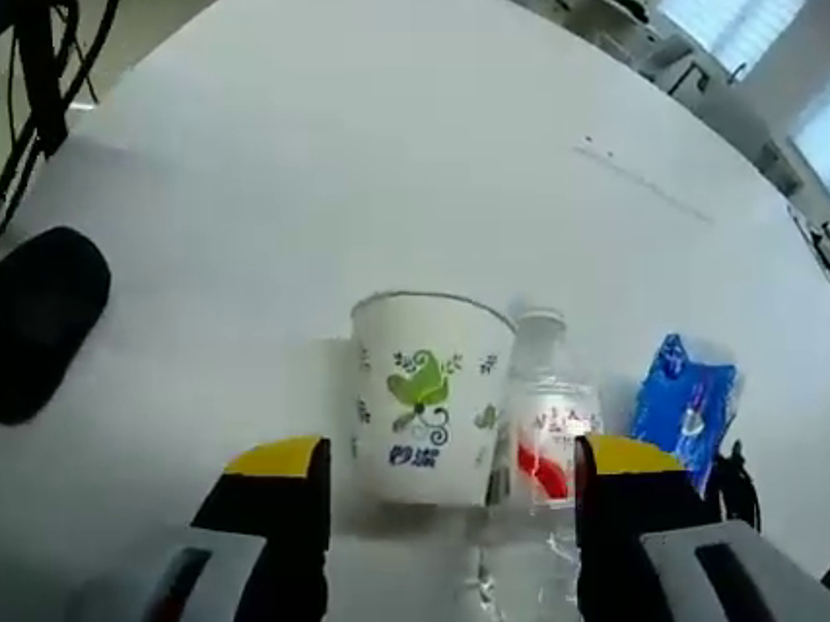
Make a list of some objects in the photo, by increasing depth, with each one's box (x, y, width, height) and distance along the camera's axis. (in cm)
1. white paper cup: [352, 292, 161, 215], 14.4 cm
2. clear plastic bottle: [507, 309, 96, 200], 16.5 cm
3. blue plastic packet: [630, 334, 109, 162], 22.7 cm
4. white office chair: [638, 33, 56, 51], 212.7 cm

